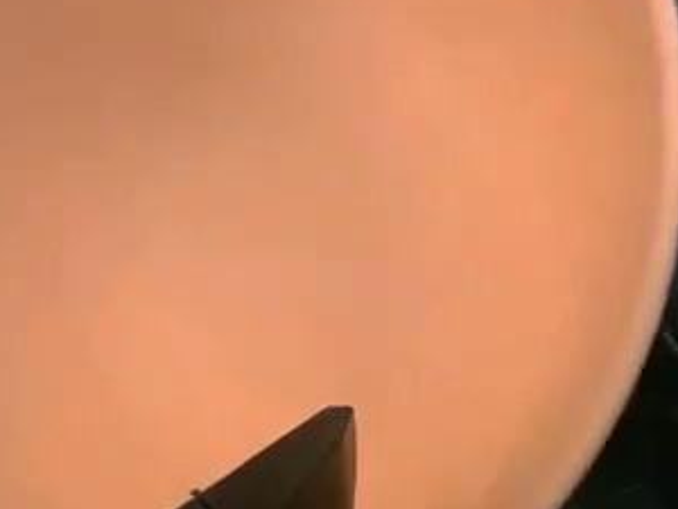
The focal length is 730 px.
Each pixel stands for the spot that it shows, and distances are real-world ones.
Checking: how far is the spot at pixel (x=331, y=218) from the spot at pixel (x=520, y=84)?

5.5 centimeters

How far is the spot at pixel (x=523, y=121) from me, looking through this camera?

13.0 centimeters

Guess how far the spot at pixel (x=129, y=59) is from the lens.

16.4 centimeters

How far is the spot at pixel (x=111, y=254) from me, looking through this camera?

16.8 centimeters

